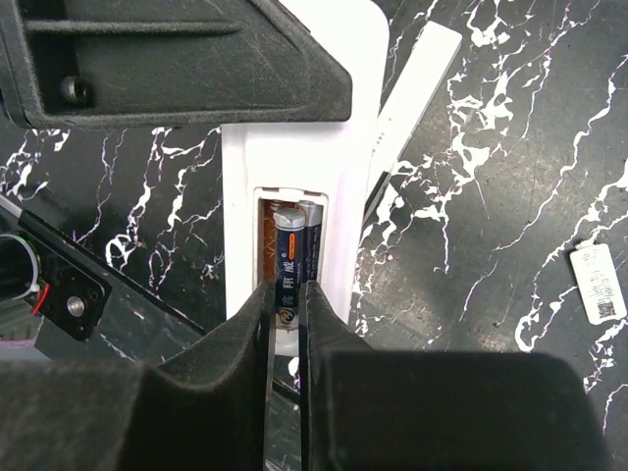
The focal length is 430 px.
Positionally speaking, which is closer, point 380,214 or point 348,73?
point 348,73

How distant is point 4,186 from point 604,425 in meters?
0.57

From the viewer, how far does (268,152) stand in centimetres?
13.0

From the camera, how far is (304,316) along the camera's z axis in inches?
4.39

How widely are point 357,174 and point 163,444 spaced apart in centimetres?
10.4

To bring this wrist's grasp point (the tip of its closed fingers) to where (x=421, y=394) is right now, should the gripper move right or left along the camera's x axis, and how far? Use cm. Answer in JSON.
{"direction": "right", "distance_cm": 1.8}

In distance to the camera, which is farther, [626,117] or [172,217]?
[172,217]

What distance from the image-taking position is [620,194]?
0.29 metres

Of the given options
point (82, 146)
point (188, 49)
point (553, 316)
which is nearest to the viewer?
point (188, 49)

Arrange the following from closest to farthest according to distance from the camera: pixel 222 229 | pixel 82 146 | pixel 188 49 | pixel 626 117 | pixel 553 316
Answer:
pixel 188 49, pixel 626 117, pixel 553 316, pixel 222 229, pixel 82 146

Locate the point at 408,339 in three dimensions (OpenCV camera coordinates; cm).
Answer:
(7.5, 8.3, 33.9)

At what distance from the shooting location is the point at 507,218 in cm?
30.9

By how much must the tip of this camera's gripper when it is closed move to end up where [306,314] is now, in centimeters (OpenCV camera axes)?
(0.7, 0.1, -3.9)

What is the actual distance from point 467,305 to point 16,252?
0.41m

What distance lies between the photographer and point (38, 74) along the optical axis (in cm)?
10.0

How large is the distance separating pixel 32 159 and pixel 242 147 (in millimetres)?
384

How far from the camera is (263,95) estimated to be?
0.11 m

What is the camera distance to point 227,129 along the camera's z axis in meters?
0.13

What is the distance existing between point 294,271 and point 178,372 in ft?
0.35

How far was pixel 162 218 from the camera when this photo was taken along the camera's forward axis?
383 mm

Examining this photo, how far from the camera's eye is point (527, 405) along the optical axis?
3.2 cm

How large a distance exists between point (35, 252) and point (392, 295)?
1.144 ft

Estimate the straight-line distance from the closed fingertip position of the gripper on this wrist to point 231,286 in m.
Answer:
0.02

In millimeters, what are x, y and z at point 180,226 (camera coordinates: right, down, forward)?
(-120, -8, 380)

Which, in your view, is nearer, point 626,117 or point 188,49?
point 188,49

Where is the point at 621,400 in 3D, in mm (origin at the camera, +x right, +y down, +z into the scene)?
(221, 119, 304)

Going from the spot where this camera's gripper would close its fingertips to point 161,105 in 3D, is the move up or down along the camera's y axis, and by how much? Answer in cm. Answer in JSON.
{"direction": "up", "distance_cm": 5.5}
